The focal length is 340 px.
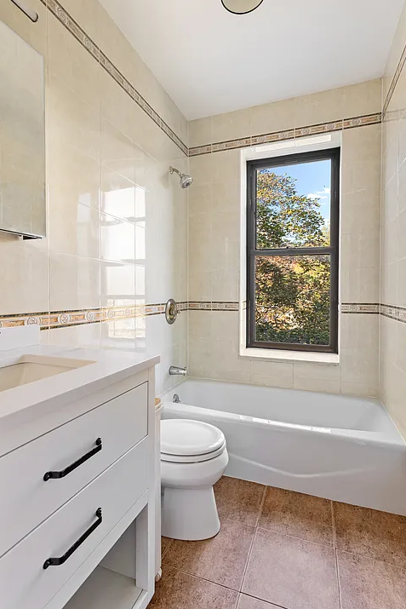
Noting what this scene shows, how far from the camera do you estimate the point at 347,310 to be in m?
2.43

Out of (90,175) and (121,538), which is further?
(90,175)

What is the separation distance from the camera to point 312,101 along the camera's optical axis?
2440mm

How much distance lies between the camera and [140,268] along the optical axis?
2076 millimetres

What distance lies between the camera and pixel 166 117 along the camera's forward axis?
7.84ft

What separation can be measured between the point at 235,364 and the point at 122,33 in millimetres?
2291

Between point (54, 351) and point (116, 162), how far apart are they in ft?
3.67

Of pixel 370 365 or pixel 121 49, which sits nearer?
pixel 121 49

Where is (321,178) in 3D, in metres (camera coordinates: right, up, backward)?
(0.94, 1.01, -2.69)

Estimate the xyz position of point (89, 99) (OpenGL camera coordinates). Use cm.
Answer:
(-54, 97, -158)

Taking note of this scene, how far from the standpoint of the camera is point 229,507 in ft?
5.74

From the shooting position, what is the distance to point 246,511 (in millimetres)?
1718

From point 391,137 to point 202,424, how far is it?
200 cm

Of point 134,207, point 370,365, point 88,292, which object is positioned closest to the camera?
point 88,292

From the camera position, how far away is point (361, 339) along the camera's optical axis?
7.88 ft

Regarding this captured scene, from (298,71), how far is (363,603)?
2.76 metres

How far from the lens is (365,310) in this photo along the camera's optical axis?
2.38 meters

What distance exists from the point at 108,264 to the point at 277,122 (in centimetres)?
176

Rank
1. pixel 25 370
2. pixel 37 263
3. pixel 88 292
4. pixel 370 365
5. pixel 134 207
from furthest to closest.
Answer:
pixel 370 365
pixel 134 207
pixel 88 292
pixel 37 263
pixel 25 370

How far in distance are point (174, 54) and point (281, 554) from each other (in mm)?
2680

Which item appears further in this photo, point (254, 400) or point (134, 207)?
point (254, 400)

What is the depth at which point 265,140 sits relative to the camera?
8.41ft

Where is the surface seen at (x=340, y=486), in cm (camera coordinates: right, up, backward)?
(72, -96, -181)
